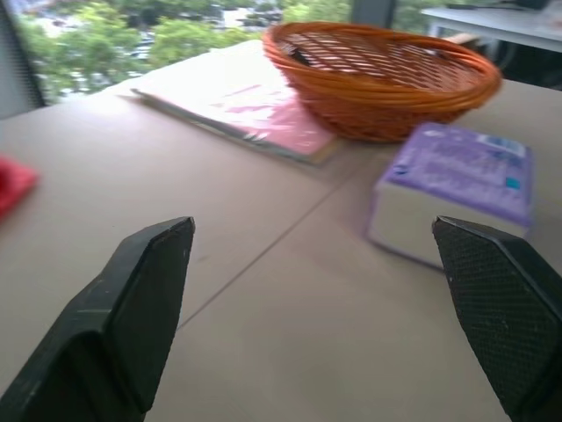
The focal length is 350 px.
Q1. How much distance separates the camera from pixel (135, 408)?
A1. 6.8 centimetres.

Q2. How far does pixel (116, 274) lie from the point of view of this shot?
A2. 6.5 centimetres.

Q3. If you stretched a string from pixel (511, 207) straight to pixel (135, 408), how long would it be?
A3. 24.5 centimetres.

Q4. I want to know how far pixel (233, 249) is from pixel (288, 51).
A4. 31.8 centimetres.

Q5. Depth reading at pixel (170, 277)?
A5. 8.1 centimetres.

